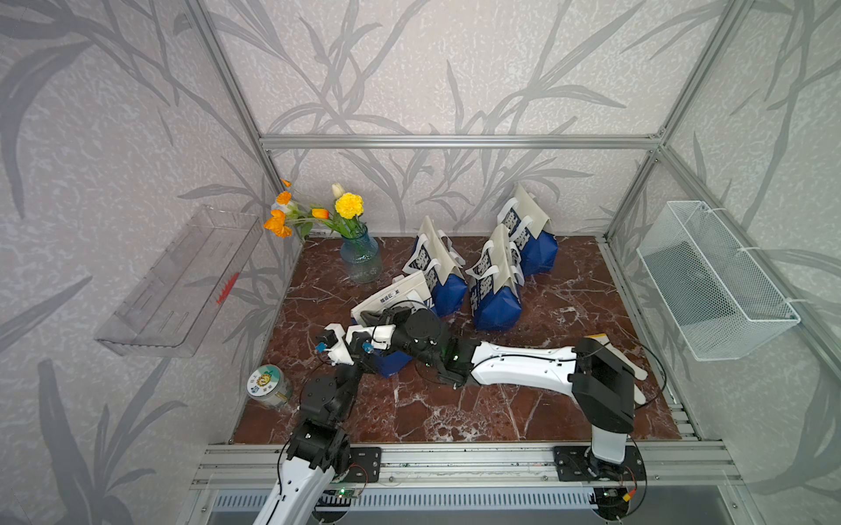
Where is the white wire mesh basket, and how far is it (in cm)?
(691, 287), 107.1 cm
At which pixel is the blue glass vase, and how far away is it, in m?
(361, 259), 1.010 m
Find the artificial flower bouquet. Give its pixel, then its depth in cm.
(285, 213), 92.3 cm
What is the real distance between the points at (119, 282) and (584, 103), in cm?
113.6
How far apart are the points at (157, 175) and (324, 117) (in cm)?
43.4
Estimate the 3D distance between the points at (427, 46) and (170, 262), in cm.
76.4
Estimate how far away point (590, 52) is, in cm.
80.8
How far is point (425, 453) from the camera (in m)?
0.780
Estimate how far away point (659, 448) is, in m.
0.788
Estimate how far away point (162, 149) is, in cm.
65.7
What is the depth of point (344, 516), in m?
0.690
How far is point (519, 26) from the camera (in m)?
0.765
